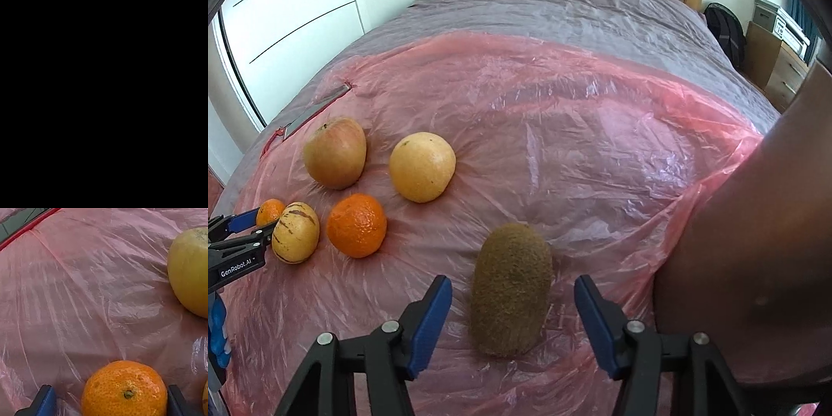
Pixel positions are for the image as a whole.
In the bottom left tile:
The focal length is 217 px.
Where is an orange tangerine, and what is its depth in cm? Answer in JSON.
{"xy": [124, 404], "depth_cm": 9.1}
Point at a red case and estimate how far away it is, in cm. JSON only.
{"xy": [8, 235], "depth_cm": 23.0}
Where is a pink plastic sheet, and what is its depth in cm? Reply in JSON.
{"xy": [89, 307], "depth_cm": 14.2}
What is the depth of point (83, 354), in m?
0.12
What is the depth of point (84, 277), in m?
0.16
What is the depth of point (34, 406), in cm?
9.3
